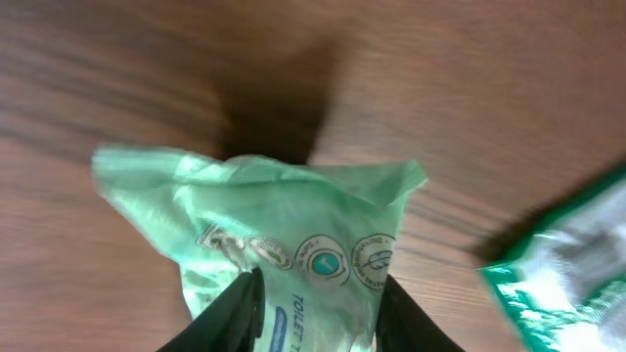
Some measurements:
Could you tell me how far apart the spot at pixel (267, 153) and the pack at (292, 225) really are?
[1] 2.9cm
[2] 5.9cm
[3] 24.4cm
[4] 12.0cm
[1]
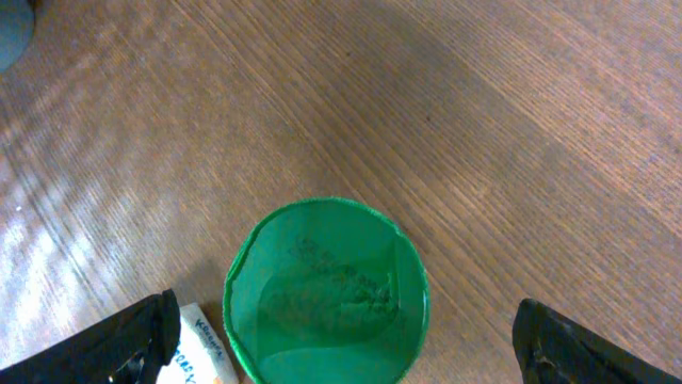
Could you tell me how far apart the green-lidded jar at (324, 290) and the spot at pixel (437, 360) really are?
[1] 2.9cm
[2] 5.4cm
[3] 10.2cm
[3]
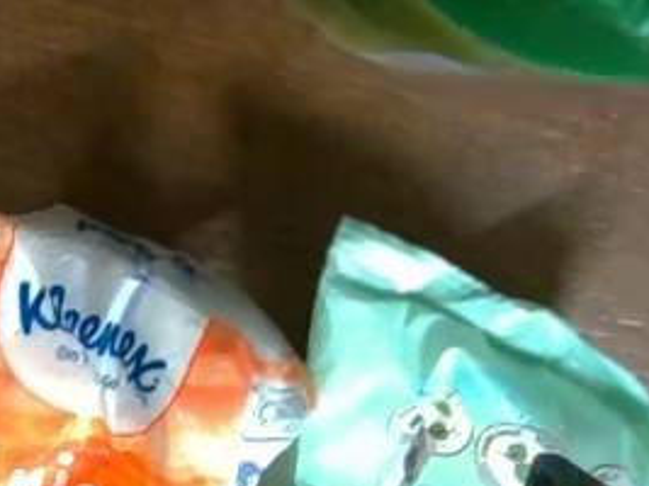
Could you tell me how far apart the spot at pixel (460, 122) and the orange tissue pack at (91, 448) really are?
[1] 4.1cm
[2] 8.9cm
[2]
